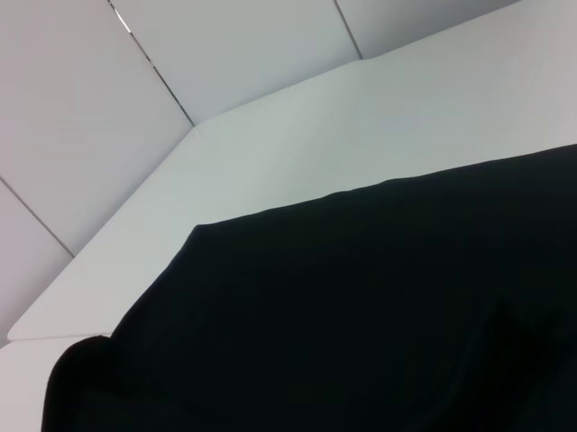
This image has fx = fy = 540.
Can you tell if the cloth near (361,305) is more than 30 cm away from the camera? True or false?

True.

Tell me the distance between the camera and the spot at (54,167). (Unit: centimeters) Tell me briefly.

About 90.9 cm.

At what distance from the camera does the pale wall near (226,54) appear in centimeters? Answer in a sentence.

It's 101.2 cm away.

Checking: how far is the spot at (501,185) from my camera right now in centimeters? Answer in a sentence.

It's roughly 46.9 cm from the lens.

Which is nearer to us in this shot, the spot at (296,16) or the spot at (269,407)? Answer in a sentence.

The spot at (269,407) is nearer the lens.

